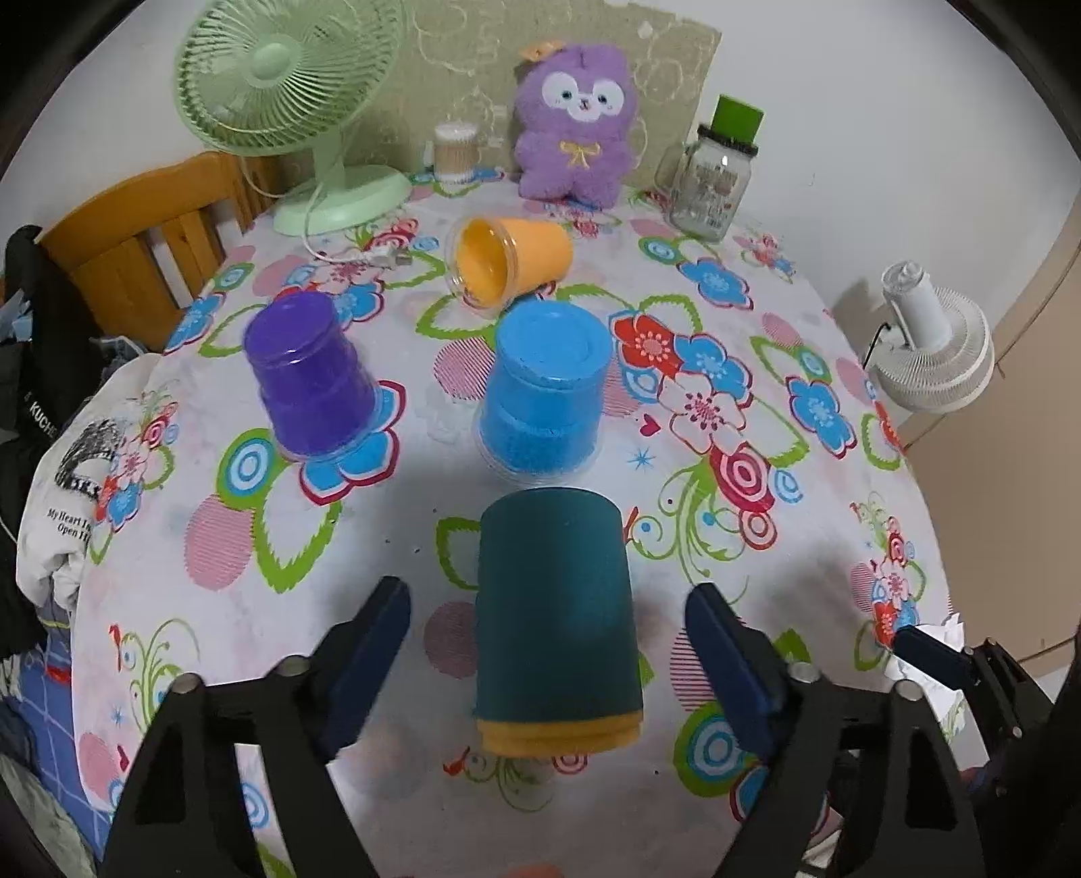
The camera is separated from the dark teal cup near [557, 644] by 14 cm.
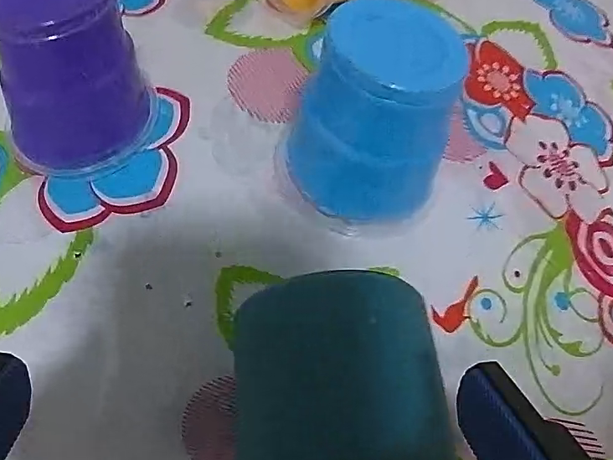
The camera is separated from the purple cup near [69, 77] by 19 cm.
